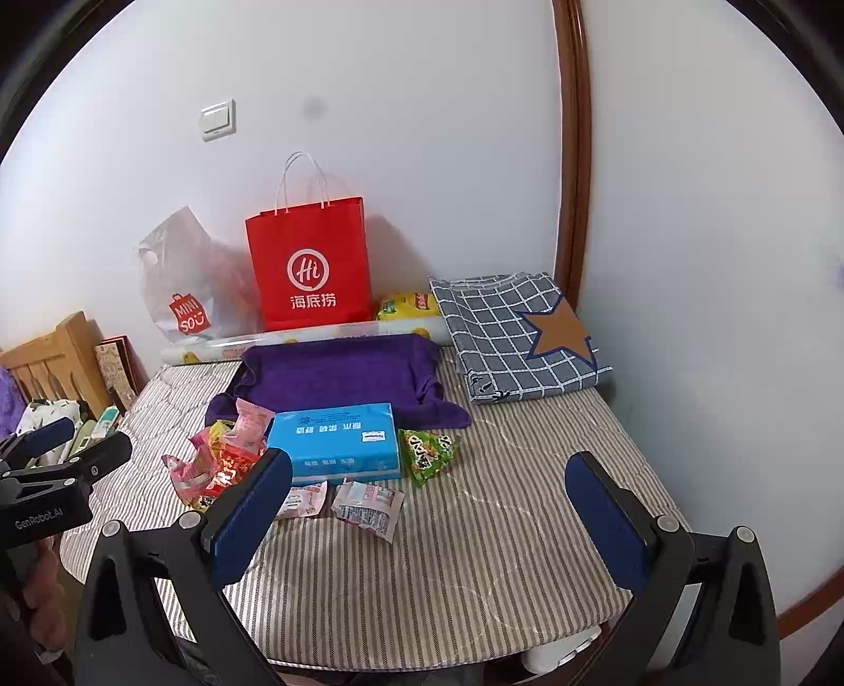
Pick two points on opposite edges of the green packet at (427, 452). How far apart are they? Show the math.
True span ≈ 5.9 cm
Endpoints: (426, 481), (429, 432)
Span in the image = sqrt((429 - 426)^2 + (481 - 432)^2) = 49 px
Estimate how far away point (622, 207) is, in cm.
50.9
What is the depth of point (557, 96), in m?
0.53
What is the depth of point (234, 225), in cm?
60.2
